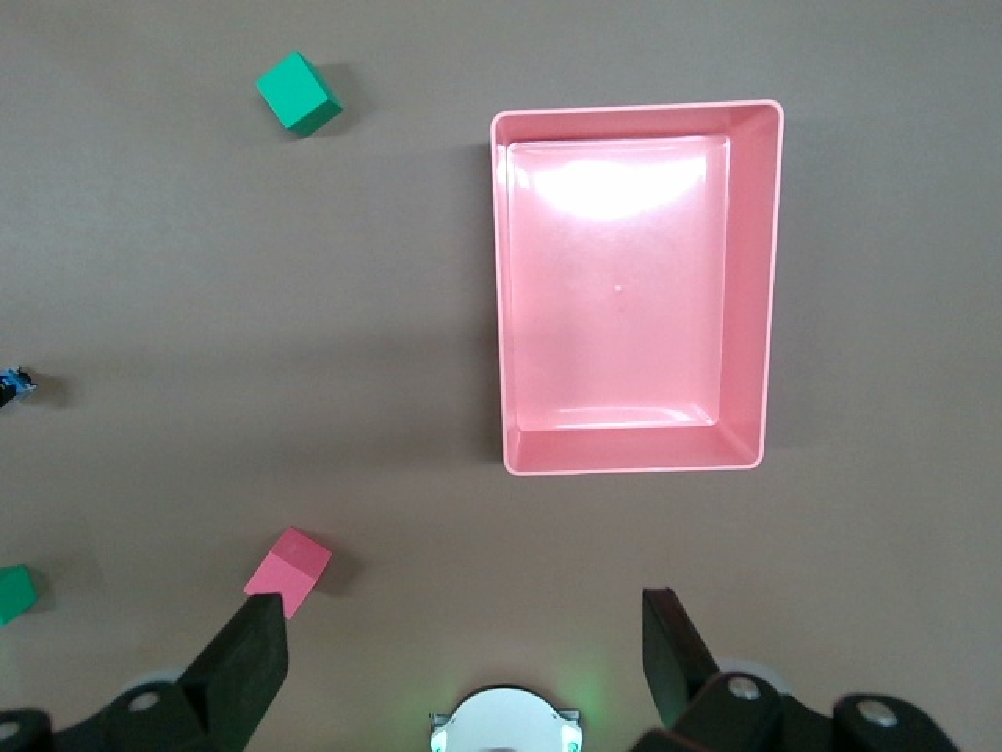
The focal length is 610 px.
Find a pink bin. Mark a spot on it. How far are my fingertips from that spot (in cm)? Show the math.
Where the fingertips would meet: pixel (464, 599), depth ≈ 16.4 cm
Pink bin: pixel (634, 212), depth ≈ 60.6 cm
Forward = object depth - fingertip depth = 60.6 - 16.4 = 44.2 cm
Right of the fingertips ≈ 14.1 cm
Down from the fingertips ≈ -22.6 cm
Distance = √(forward² + right² + down²) = √(44.2² + 14.1² + (-22.6)²) = 51.6 cm
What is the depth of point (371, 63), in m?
0.581
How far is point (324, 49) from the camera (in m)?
0.579
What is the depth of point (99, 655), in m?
0.750
